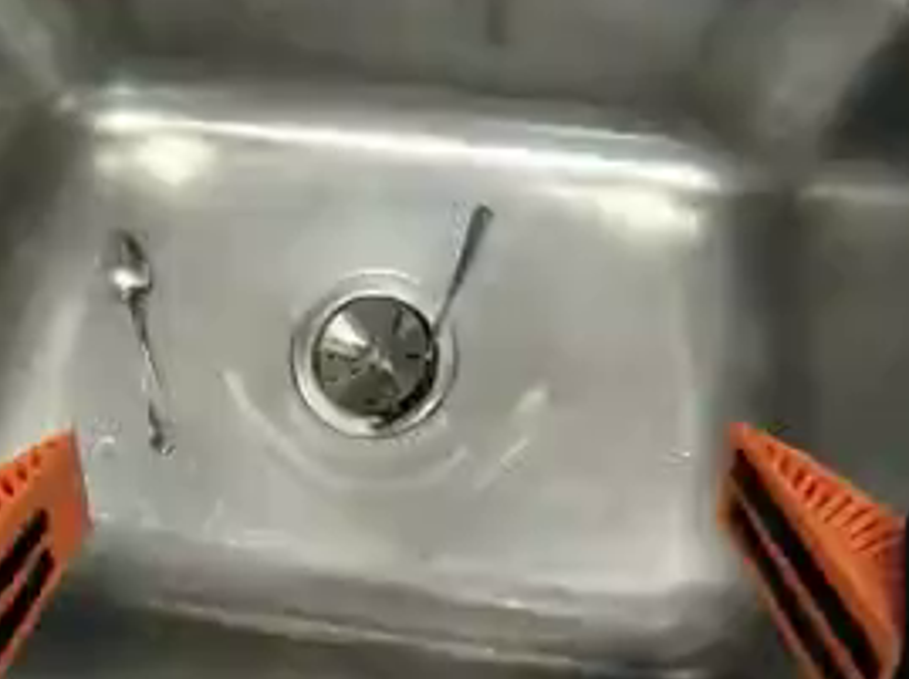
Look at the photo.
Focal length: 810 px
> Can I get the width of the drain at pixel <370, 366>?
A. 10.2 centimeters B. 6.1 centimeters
A. 10.2 centimeters
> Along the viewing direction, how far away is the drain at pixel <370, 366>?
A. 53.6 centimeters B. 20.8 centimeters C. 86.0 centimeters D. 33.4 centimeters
A. 53.6 centimeters
